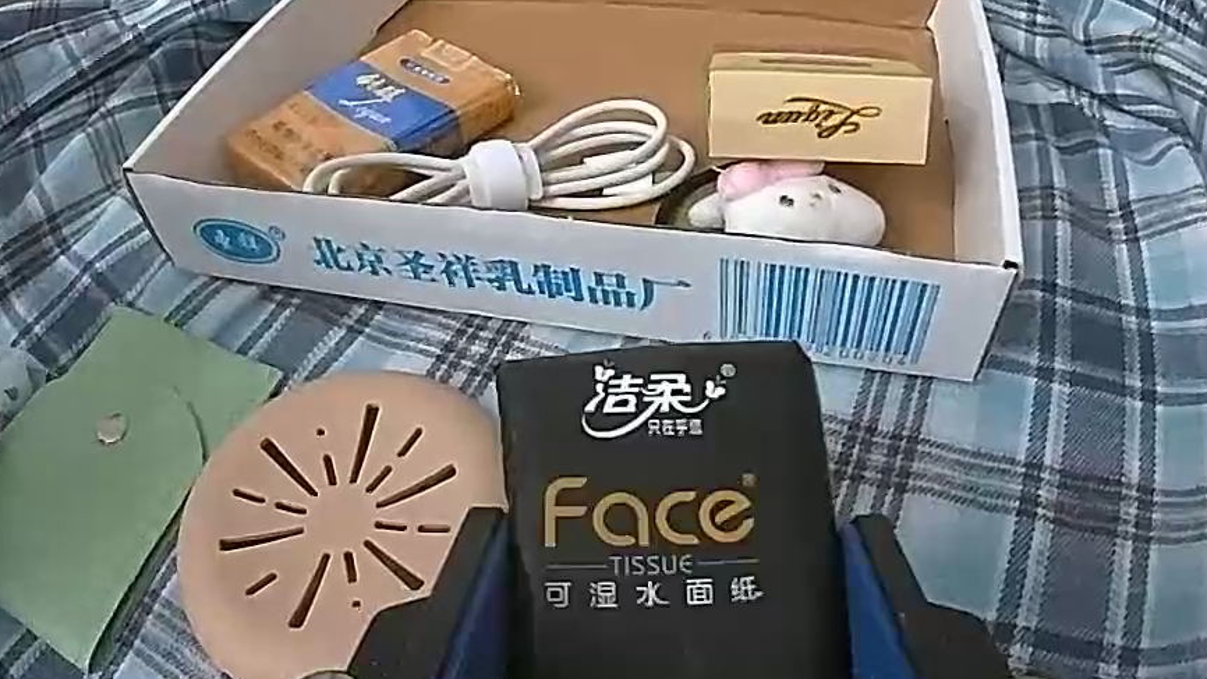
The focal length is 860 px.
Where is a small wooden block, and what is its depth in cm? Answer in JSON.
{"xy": [818, 108], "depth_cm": 20.5}
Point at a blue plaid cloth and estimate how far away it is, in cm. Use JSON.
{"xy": [1202, 414], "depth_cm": 18.9}
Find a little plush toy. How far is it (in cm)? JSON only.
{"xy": [790, 205], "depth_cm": 21.0}
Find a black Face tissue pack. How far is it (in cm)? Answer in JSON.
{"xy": [672, 569], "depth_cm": 11.1}
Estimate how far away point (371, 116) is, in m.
0.260
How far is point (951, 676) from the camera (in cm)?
8.0
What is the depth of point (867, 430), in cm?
19.7
